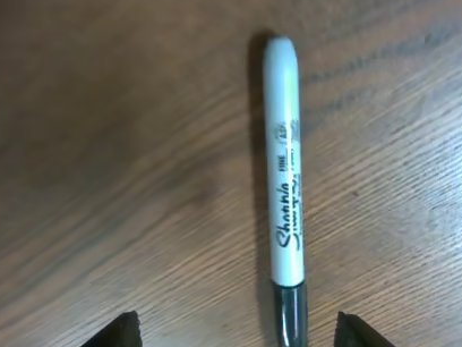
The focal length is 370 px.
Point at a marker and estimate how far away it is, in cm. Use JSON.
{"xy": [280, 56], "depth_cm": 11.4}
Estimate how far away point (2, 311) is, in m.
0.171
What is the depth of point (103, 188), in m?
0.144
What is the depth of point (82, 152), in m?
0.139
